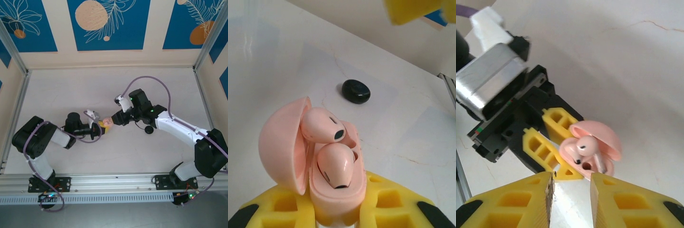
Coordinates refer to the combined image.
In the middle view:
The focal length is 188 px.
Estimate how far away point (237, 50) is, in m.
0.294
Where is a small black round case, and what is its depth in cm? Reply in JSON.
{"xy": [355, 91], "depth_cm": 29.2}
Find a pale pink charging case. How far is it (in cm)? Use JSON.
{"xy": [339, 192], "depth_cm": 5.9}
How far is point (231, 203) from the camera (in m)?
0.139
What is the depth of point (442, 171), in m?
0.255
